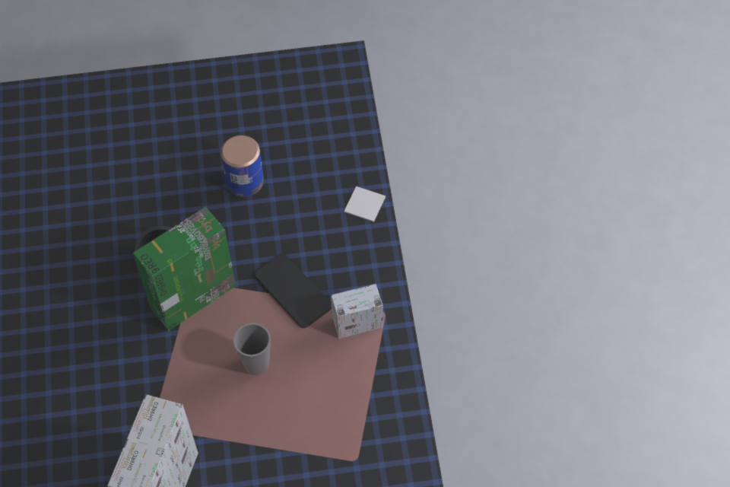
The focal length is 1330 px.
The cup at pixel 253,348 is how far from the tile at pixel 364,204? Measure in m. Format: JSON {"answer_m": 0.38}
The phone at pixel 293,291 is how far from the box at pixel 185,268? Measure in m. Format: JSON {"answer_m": 0.24}
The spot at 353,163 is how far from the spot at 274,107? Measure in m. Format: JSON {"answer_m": 0.21}
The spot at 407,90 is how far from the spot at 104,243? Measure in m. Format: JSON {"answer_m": 1.21}
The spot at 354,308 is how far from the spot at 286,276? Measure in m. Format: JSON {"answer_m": 0.19}
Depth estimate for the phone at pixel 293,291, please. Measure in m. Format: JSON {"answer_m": 2.48}
